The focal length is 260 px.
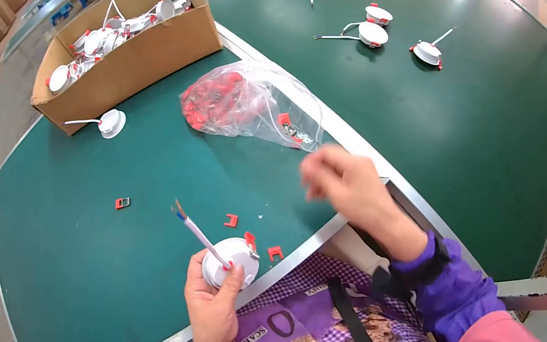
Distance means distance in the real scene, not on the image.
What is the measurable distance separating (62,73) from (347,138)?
2.237 ft

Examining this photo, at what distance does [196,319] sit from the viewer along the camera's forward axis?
25.0 centimetres

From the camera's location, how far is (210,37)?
482 mm

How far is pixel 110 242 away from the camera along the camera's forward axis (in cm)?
39.6

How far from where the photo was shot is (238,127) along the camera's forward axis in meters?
0.434

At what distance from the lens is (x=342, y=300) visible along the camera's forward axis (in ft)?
1.269

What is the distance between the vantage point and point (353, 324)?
32.6 centimetres

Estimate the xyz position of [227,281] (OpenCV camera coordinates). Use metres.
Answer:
(-0.050, 0.126, 0.270)

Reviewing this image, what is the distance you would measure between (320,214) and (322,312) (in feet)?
0.550

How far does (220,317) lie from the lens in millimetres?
245

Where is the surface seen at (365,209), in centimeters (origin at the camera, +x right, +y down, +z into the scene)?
(9.5, 4.1, 25.4)

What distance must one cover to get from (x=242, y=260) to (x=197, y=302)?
0.240ft

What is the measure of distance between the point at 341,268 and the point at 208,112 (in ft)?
1.259

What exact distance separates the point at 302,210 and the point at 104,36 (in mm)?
700

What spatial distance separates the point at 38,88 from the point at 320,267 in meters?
0.763

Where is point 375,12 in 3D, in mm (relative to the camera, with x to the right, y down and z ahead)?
(263, -396, 529)

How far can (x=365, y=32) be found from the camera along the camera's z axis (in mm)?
500

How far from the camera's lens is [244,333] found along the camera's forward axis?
0.397 meters
